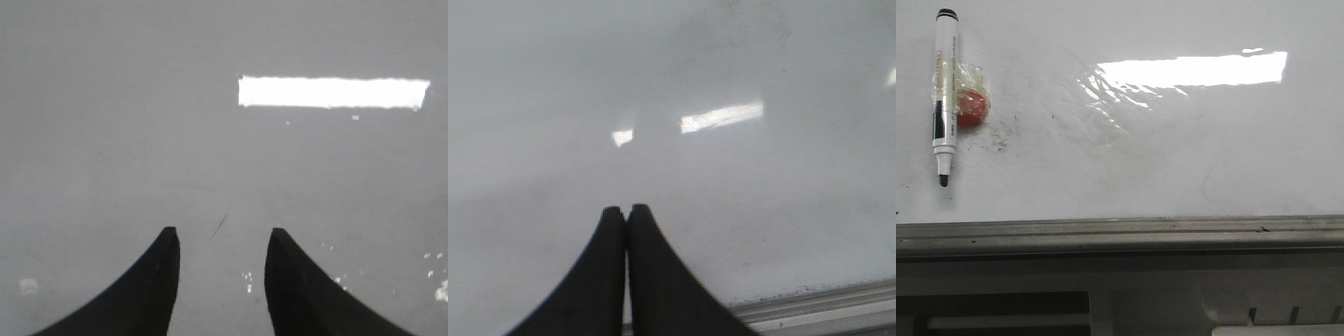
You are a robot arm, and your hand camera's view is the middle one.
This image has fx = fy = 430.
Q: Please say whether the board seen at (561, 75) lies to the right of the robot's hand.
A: No.
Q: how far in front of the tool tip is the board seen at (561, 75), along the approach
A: ~9.6 cm.
